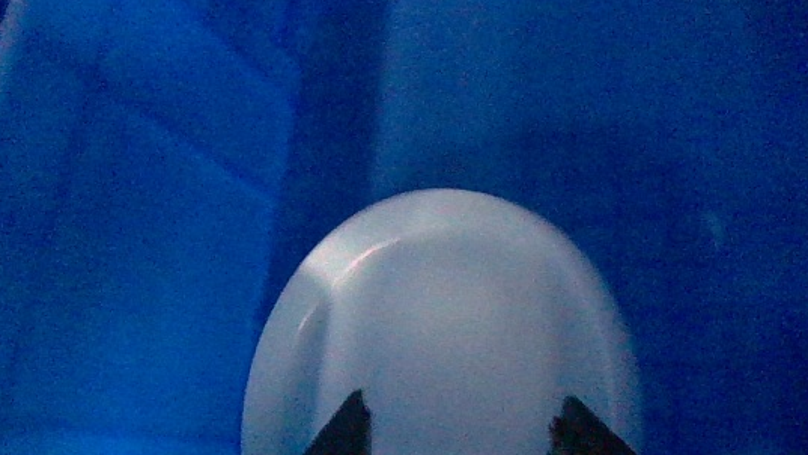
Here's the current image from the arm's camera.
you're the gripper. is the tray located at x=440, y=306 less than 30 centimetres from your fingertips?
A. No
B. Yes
B
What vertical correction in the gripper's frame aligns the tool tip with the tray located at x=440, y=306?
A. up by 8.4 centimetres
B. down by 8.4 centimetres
B
